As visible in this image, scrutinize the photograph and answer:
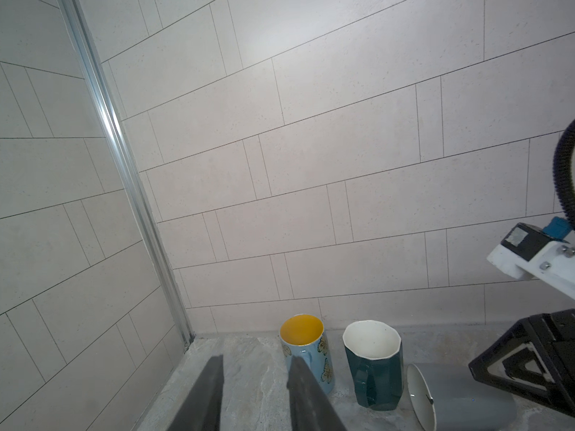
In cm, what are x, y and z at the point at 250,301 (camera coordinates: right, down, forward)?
(-10.4, 22.1, 63.9)

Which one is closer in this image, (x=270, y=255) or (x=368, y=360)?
(x=368, y=360)

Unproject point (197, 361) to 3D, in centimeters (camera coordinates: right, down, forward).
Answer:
(-22.6, 34.3, 56.0)

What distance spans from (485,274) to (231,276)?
21.92 inches

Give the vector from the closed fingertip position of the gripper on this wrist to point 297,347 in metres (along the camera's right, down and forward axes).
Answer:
(0.029, 0.154, 0.312)

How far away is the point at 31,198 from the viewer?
37.2 centimetres

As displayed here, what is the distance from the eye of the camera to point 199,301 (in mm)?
662

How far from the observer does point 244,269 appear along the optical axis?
61.8 centimetres

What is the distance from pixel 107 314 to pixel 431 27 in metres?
0.794

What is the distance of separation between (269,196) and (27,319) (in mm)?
489

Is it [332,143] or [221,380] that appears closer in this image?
[221,380]

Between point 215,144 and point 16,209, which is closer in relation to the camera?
point 16,209

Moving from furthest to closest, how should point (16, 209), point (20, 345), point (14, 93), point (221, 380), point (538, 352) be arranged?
point (14, 93) > point (16, 209) > point (20, 345) > point (538, 352) > point (221, 380)

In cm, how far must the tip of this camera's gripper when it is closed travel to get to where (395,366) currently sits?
36.5

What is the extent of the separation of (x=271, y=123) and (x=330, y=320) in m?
0.465

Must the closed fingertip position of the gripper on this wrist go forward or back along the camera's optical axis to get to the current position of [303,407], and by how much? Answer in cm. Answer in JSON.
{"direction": "back", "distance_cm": 2.5}

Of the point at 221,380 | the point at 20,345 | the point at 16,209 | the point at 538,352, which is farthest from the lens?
the point at 16,209

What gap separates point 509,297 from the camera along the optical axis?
55.1 centimetres

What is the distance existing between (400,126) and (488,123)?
0.135 metres

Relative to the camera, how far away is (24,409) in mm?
304

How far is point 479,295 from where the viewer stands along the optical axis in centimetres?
55.7

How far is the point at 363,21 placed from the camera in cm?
46.0

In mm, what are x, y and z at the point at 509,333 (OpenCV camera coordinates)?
(199, 101, 244)

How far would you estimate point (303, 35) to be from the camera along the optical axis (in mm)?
474

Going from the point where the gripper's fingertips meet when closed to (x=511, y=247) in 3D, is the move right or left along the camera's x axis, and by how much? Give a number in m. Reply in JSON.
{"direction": "right", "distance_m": 0.234}

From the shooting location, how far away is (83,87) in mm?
506

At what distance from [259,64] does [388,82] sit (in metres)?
0.244
